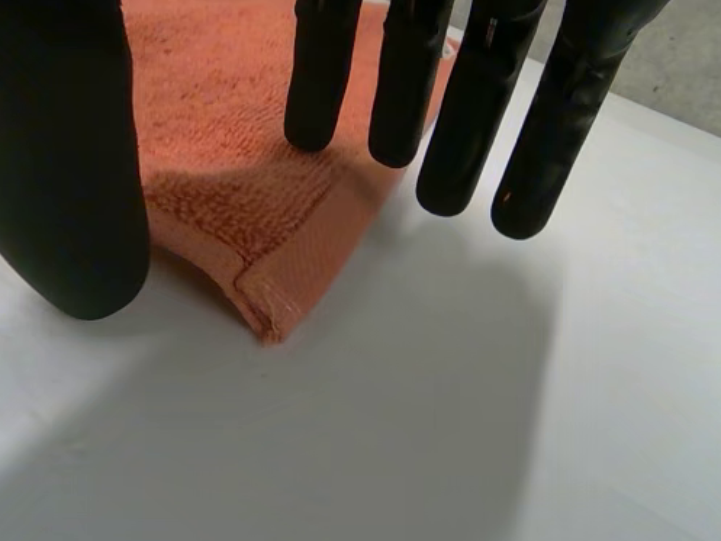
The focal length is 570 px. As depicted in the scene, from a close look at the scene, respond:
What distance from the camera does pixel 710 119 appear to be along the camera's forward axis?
0.55 m

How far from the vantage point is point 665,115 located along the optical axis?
555 millimetres

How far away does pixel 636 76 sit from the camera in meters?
0.56

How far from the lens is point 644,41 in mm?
544
